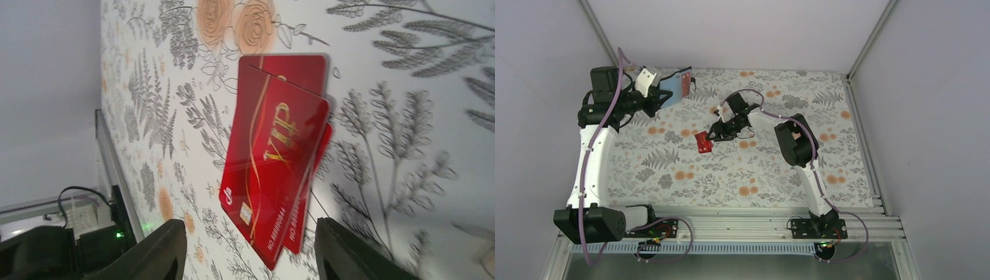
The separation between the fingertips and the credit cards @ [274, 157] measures 3.6 cm.
